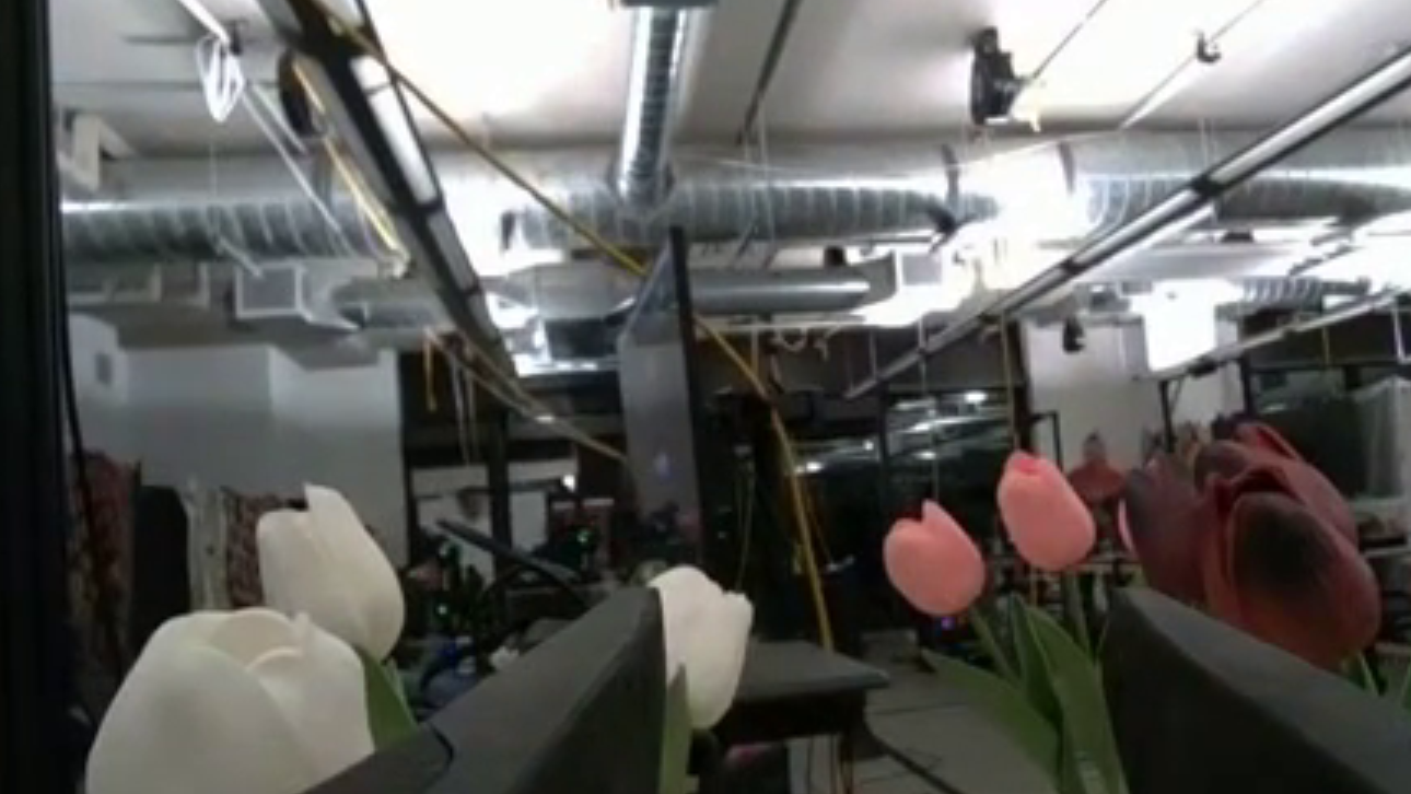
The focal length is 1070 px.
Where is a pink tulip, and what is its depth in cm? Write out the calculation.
Pixel: (933, 559)
Opposite edges: (895, 524), (972, 601)
Span in pixels = √((972 - 895)² + (601 - 524)²) = 109 px
Physical span ≈ 4.5 cm
Distance = focal length × physical span / span in pixels = 1070 × 4.5 / 109 = 44.2 cm
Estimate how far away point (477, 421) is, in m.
5.589
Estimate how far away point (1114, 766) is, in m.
0.456
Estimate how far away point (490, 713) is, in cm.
7.7
